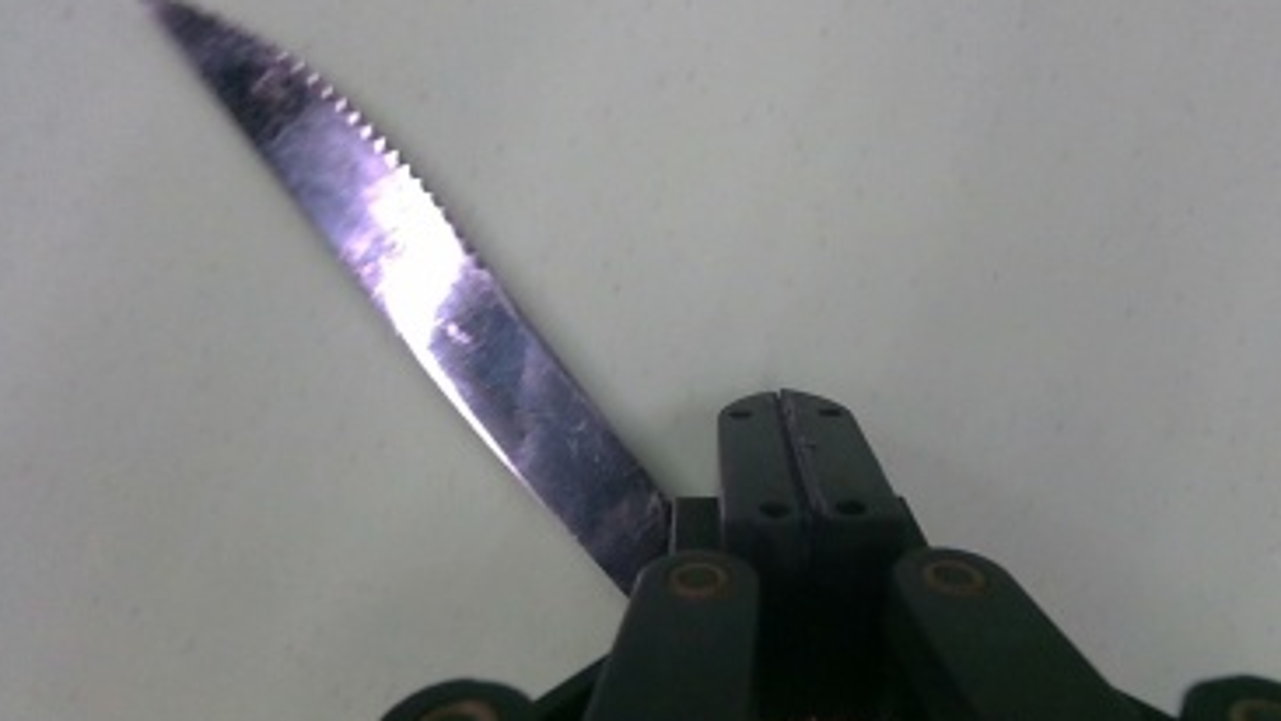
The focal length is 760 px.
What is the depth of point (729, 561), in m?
0.074
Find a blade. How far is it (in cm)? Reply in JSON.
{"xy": [379, 218], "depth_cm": 11.5}
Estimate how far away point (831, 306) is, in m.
0.122
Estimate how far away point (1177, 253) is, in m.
0.128
